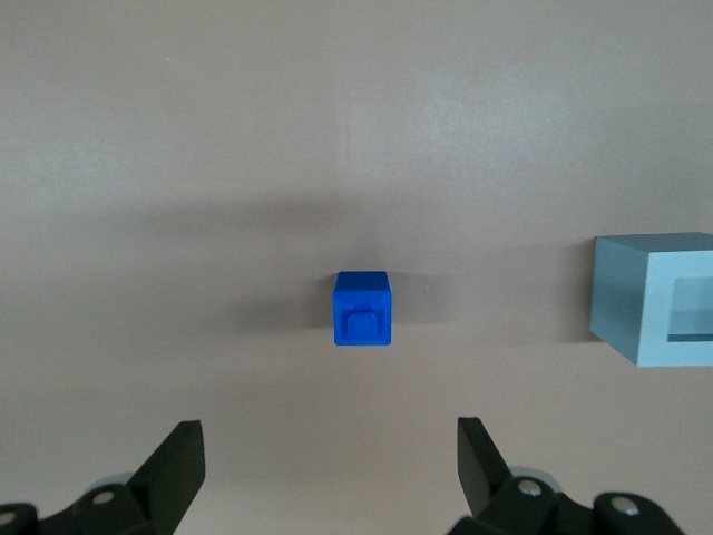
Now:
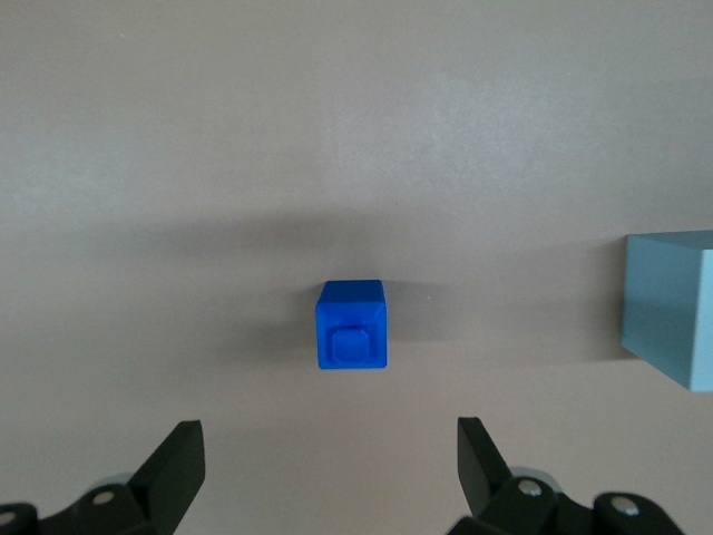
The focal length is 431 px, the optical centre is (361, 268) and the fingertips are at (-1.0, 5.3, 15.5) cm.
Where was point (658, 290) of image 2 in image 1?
[618, 285]
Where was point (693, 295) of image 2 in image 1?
[642, 290]
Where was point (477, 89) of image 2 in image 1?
[471, 110]
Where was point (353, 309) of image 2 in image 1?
[364, 296]
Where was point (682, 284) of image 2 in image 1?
[635, 281]
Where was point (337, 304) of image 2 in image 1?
[350, 292]
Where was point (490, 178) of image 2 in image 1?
[481, 186]
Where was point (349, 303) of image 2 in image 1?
[360, 291]
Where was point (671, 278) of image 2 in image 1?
[628, 275]
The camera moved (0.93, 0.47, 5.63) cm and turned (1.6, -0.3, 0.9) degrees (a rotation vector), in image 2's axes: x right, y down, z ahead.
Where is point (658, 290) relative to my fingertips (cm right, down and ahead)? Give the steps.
Match in image 1: (618, 285)
Lens distortion: small
Corrected for the turn = (618, 285) rotated by (-1.6, 0.3, -0.9) degrees = (622, 293)
Parallax in x = 622 − 658 = -36 px
Pixels from centre = 622 − 361 = 261 px
Depth = (focal length × move right − pixels from centre × move ahead) ÷ parallax = (431 × 0.93 − 261 × 5.63) ÷ (-36) = (400.83 − 1469.43) ÷ (-36) = -1068.6 ÷ (-36) = 29.7 cm
Right of the camera ≈ 20.8 cm
Down from the camera ≈ 1.5 cm
From the fingertips = (right, down, depth) − fingertips = (20.8, 1.5, 29.7) − (-1.0, 5.3, 15.5) = (21.8, -3.8, 14.2) cm
Between the fingers? no
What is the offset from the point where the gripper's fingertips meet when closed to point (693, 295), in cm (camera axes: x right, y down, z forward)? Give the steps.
Match in image 1: (642, 290)
Lens distortion: small
Corrected for the turn = (642, 290) rotated by (-1.6, 0.3, -0.9) degrees = (646, 298)
Parallax in x = 646 − 693 = -47 px
Pixels from centre = 646 − 361 = 285 px
Depth = (focal length × move right − pixels from centre × move ahead) ÷ parallax = (431 × 0.93 − 285 × 5.63) ÷ (-47) = (400.83 − 1604.55) ÷ (-47) = -1203.72 ÷ (-47) = 25.6 cm
Right of the camera ≈ 20.0 cm
Down from the camera ≈ 1.7 cm
From the fingertips = (right, down, depth) − fingertips = (20.0, 1.7, 25.6) − (-1.0, 5.3, 15.5) = (21.0, -3.6, 10.1) cm
Between the fingers? no
